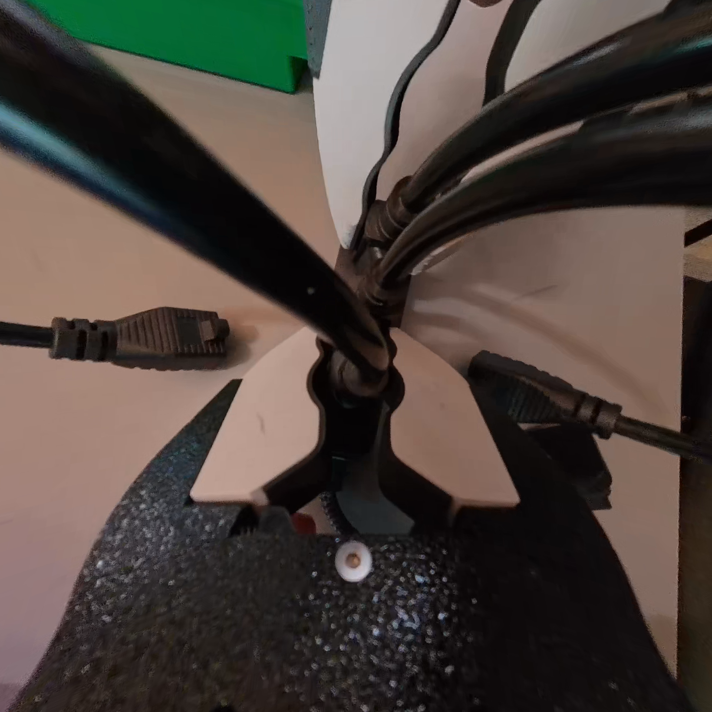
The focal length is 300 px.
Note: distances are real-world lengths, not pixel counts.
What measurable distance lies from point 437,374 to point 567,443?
9.3cm

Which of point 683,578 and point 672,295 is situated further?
point 672,295

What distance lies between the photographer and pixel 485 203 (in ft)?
0.16

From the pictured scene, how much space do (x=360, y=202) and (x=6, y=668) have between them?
26.4 centimetres

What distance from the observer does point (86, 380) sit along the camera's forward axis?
16.6 cm

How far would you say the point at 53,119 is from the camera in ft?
0.08

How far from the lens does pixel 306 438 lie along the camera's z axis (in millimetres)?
75

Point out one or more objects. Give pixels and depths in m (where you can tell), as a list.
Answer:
- dark power strip (396, 312)
- green box (173, 35): 0.184 m
- white curved panel (354, 115): 0.086 m
- pale beige tabletop (115, 443): 0.161 m
- loose black ribbed plug (154, 335): 0.135 m

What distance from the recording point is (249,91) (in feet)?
0.67

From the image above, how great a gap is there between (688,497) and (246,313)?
0.905ft

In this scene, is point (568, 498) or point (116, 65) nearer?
point (568, 498)

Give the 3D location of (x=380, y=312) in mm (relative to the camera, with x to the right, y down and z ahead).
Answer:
(10, -18, 120)

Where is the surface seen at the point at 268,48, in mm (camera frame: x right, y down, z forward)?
(-52, -184, 178)

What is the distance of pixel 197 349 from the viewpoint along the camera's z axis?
14.5 cm

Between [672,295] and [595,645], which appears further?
[672,295]

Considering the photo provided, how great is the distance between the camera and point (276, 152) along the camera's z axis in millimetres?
196

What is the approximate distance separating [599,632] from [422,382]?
62 millimetres

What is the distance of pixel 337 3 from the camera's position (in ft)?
0.23
